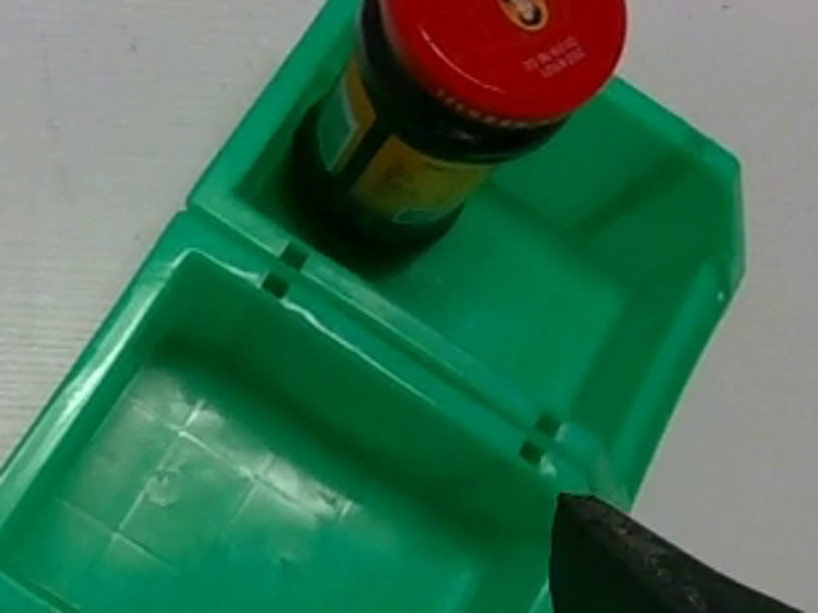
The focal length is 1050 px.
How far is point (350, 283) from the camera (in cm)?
30.3
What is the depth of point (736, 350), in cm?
41.9
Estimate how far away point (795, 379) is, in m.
0.423
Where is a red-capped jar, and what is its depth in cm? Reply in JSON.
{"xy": [494, 11], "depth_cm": 26.3}
